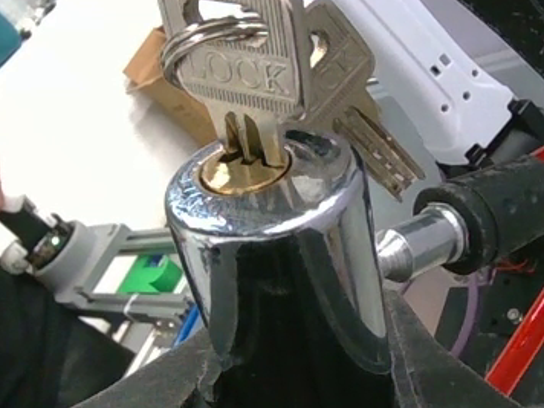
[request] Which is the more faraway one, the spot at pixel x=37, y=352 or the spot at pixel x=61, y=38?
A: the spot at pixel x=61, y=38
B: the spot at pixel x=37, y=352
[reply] A
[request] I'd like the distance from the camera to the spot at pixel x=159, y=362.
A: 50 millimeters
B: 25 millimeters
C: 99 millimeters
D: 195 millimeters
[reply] C
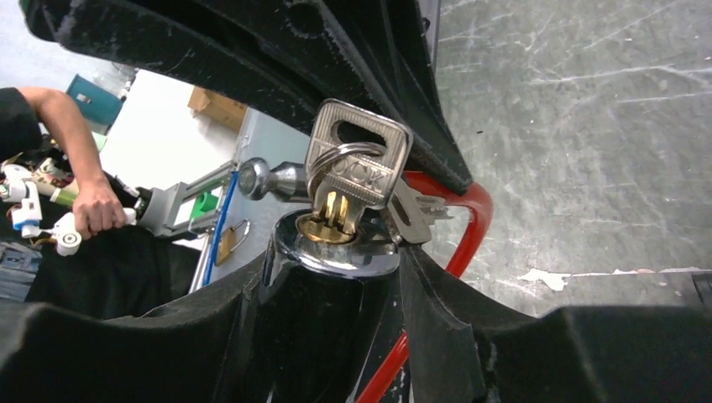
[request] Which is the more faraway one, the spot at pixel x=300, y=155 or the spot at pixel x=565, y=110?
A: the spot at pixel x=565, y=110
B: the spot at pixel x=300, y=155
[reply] B
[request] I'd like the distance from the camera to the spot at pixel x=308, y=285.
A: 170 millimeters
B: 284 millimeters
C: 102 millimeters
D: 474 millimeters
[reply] C
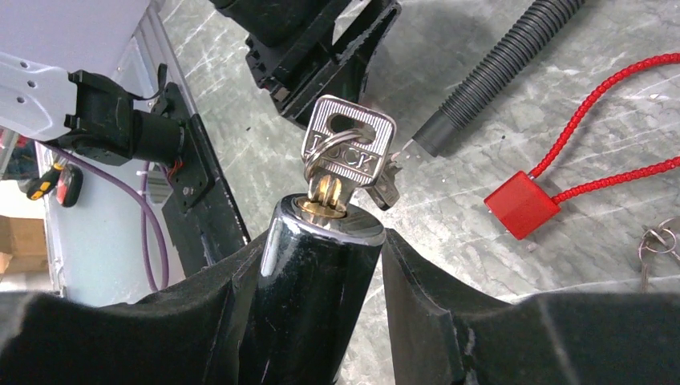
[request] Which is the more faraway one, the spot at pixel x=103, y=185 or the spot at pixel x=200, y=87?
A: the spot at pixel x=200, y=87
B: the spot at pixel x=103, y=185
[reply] B
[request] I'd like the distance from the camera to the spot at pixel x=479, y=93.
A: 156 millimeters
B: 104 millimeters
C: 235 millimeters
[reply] C
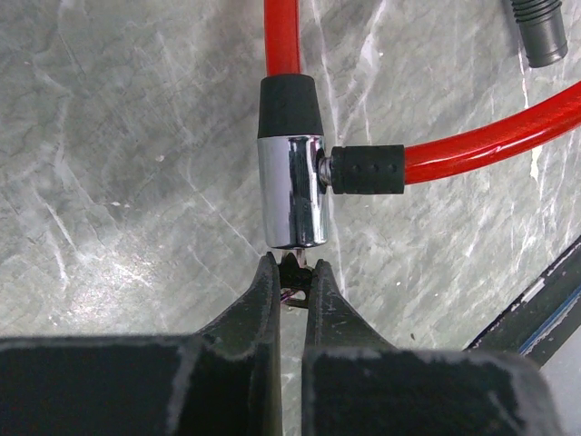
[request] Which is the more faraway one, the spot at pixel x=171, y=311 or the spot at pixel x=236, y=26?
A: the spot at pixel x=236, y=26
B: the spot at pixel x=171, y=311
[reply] B
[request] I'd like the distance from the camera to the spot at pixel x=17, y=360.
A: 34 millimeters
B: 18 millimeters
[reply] A
